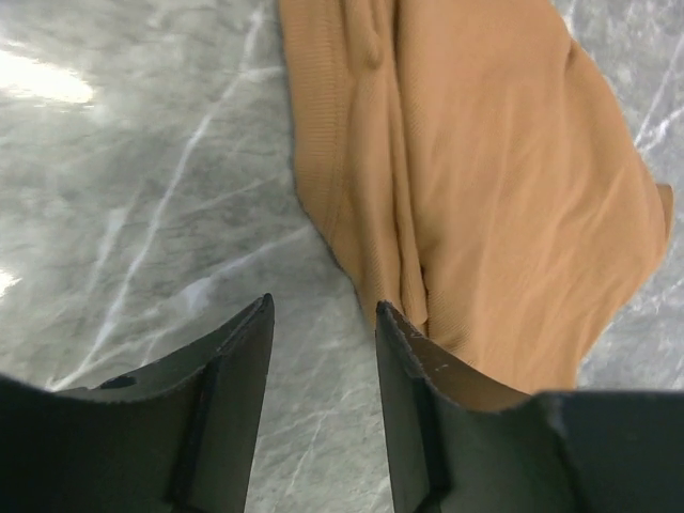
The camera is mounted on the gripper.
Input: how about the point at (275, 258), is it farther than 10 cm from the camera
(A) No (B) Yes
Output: B
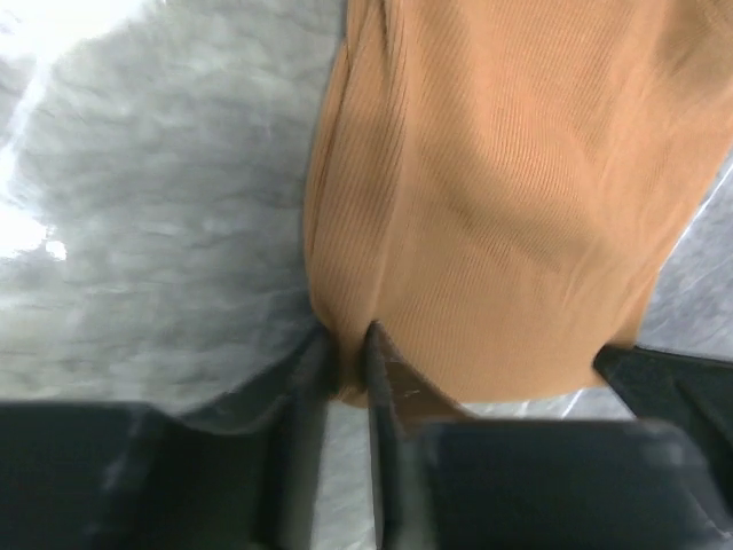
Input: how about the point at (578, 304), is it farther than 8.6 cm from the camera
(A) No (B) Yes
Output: B
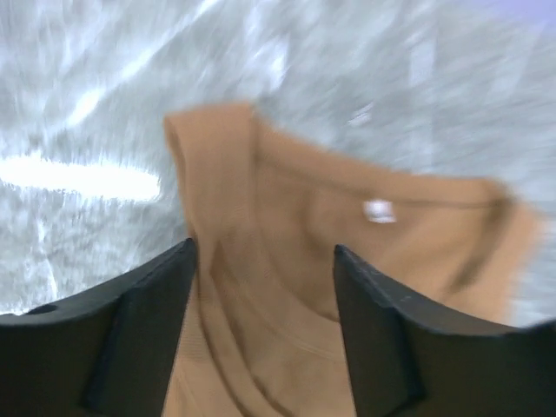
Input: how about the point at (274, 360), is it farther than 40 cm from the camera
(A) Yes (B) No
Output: B
